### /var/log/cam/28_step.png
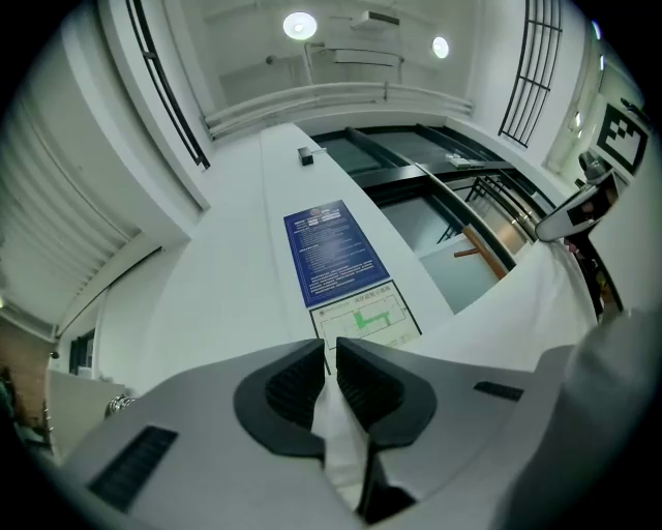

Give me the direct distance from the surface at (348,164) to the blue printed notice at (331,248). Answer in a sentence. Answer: The direct distance between the surface at (348,164) and the blue printed notice at (331,248) works out to 184.8 cm.
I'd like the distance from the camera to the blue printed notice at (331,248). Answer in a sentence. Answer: In this image, the depth of the blue printed notice at (331,248) is roughly 60.1 cm.
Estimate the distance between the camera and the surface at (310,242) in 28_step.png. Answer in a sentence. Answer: The photo places the surface at (310,242) in 28_step.png at a depth of 62.8 cm.
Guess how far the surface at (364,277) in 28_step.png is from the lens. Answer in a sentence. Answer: Along the camera's viewing axis, the surface at (364,277) in 28_step.png is 52.8 cm out.
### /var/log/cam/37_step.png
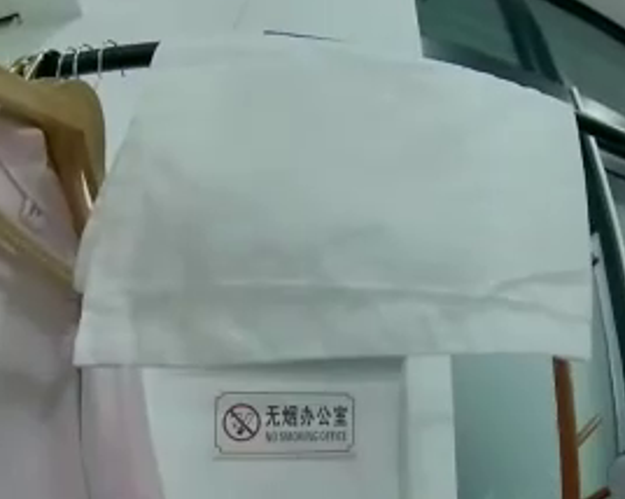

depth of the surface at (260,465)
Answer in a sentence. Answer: From the lens, the surface at (260,465) is about 53.7 cm away.
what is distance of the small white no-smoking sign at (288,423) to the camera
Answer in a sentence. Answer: From the viewpoint of this photo, the small white no-smoking sign at (288,423) is 57.1 cm away.
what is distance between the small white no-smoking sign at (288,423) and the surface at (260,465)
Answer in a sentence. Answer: Going straight from the small white no-smoking sign at (288,423) to the surface at (260,465) covers 8.9 cm.
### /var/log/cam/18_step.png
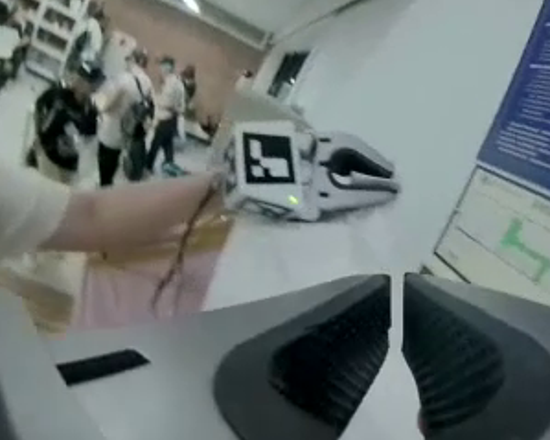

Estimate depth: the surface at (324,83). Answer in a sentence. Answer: The camera is separated from the surface at (324,83) by 147.7 cm.
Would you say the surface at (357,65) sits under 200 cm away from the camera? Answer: yes
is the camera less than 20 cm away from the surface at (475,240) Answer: no
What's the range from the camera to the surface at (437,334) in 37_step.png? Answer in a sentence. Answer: The photo places the surface at (437,334) in 37_step.png at a depth of 24.6 cm.
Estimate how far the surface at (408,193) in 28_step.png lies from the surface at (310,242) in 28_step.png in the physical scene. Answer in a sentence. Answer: The distance separating the surface at (310,242) in 28_step.png and the surface at (408,193) in 28_step.png is roughly 125.9 cm.
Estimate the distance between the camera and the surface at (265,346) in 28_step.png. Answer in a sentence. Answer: The surface at (265,346) in 28_step.png is at a depth of 44.3 cm.
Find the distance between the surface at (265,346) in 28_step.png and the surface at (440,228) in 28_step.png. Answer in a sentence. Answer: The surface at (440,228) in 28_step.png lies at a distance from the surface at (265,346) in 28_step.png of about 146.0 cm.
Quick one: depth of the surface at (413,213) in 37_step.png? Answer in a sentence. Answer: The range from the camera to the surface at (413,213) in 37_step.png is 27.5 cm.
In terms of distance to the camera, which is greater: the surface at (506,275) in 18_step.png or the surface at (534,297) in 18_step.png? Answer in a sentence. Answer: Between the surface at (534,297) in 18_step.png and the surface at (506,275) in 18_step.png, the one that lies farther from the camera is the surface at (506,275) in 18_step.png.
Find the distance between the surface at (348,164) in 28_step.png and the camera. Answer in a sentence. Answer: The z-distance from the camera to the surface at (348,164) in 28_step.png is 190.8 cm.
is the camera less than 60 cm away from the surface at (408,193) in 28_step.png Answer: no
